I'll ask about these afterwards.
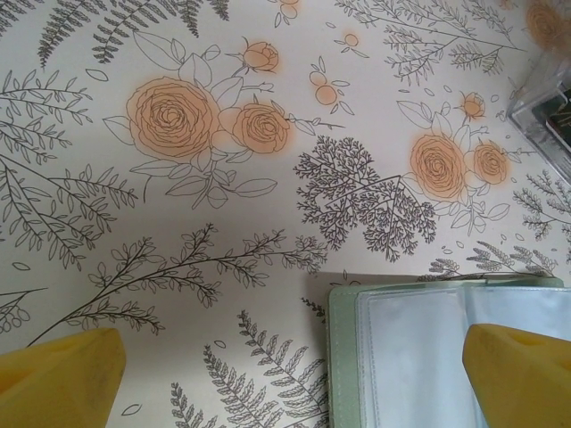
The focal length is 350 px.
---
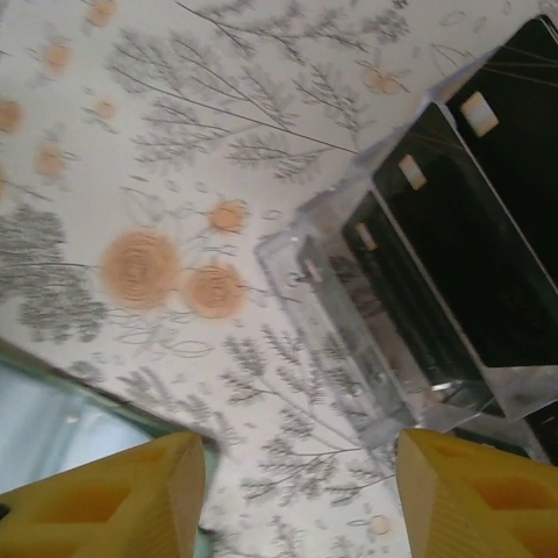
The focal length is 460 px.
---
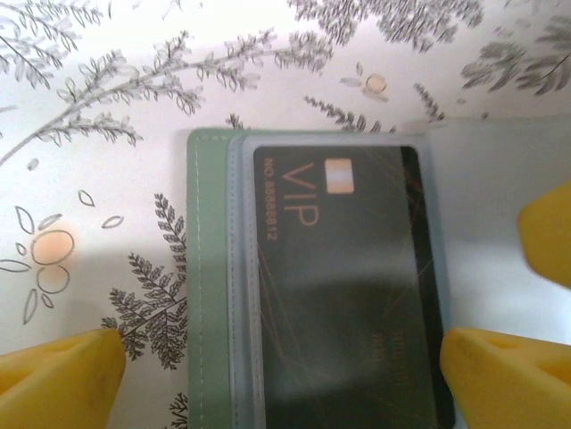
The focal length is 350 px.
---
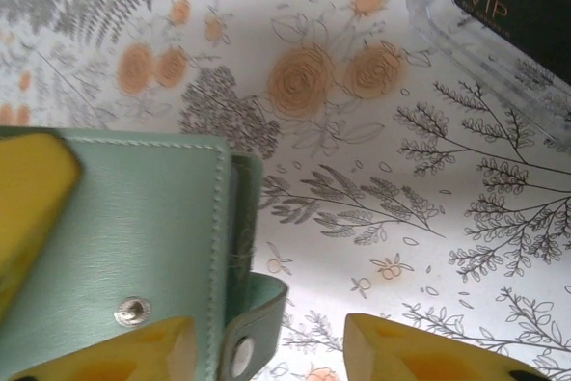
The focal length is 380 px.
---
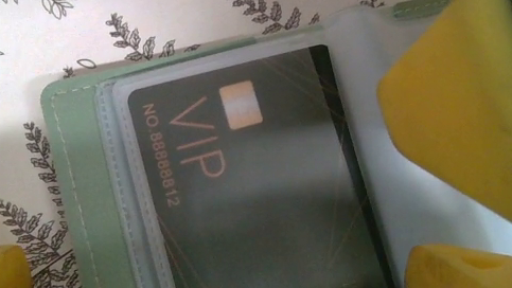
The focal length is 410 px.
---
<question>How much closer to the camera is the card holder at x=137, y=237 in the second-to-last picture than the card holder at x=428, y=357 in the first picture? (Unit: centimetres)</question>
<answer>6.5 cm</answer>
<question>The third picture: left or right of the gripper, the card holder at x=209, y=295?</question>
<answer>left</answer>
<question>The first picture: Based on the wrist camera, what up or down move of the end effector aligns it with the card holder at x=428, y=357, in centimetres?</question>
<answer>6.7 cm down</answer>
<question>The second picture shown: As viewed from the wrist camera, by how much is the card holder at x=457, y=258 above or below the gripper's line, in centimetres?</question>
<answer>1.5 cm up</answer>
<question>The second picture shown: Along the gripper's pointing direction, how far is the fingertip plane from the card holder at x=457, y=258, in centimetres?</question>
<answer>6.7 cm</answer>
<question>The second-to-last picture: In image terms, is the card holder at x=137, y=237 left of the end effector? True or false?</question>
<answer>true</answer>
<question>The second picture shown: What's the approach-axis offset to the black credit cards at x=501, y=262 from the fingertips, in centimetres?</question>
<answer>5.4 cm</answer>
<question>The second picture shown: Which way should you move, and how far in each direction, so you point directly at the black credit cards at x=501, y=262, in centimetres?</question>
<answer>6.1 cm right / 1.9 cm up</answer>
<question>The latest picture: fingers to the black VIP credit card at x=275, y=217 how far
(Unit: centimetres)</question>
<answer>1.4 cm</answer>
